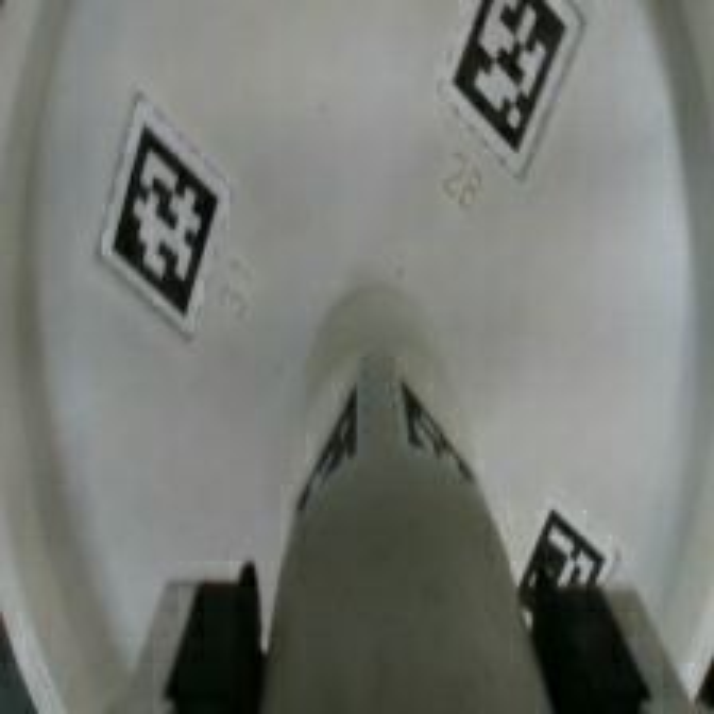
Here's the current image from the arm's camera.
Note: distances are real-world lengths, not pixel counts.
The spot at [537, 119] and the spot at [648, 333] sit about 2 in from each other.
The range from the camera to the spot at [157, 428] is 5 in.
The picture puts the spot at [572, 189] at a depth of 5 in.
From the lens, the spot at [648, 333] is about 5 in away.
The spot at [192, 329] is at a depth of 5 in.
